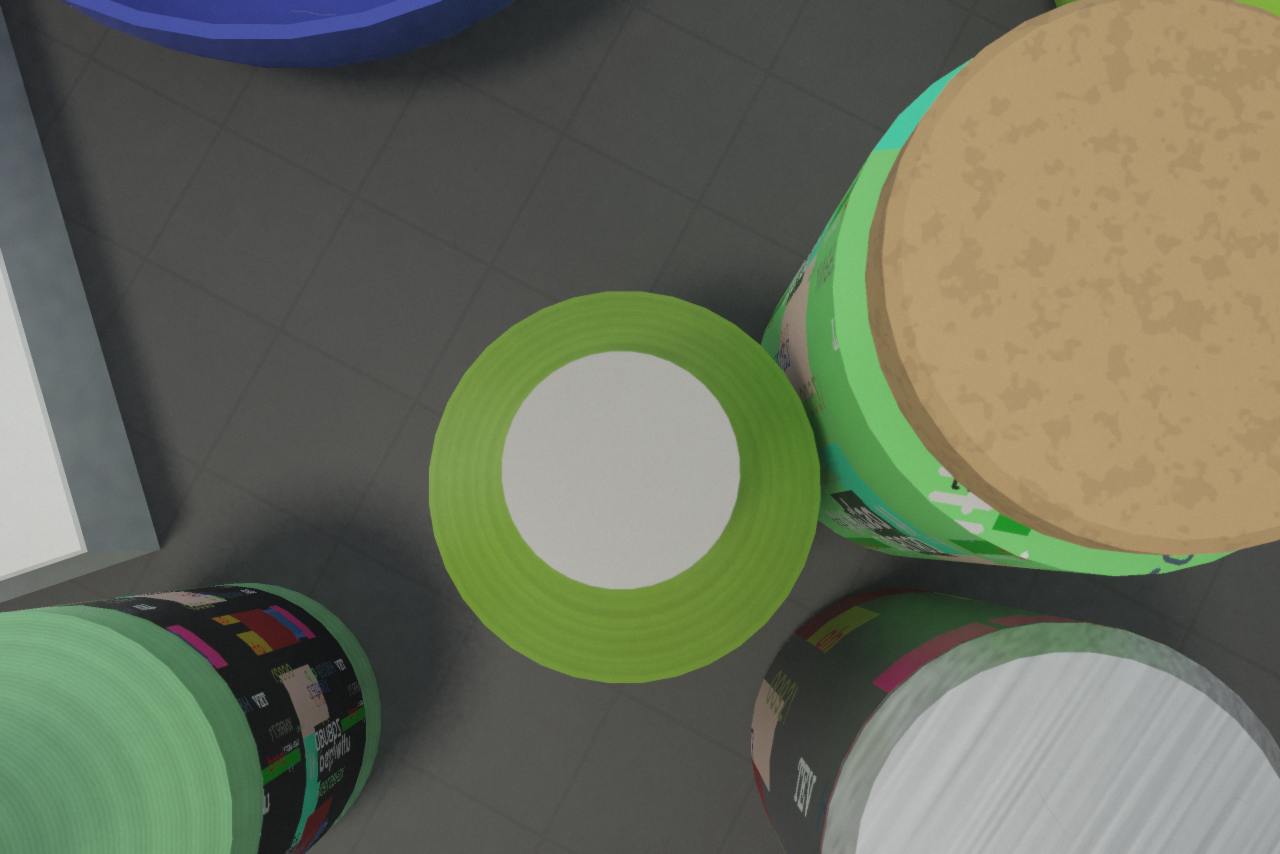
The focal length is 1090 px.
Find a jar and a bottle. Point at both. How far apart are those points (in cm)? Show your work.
Jar: at (1058, 302), depth: about 14.1 cm
Bottle: at (624, 487), depth: about 13.7 cm
Difference in the image plane: about 6.1 cm
Depth difference = 14.1 - 13.7 = 0.4 cm
Straight-line distance = sqrt(difference in the image plane^2 + depth difference^2) = sqrt(6.1^2 + 0.4^2) = 6.1 cm
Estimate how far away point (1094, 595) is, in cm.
27.1
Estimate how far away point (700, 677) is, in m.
0.269
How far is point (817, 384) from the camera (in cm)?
18.4
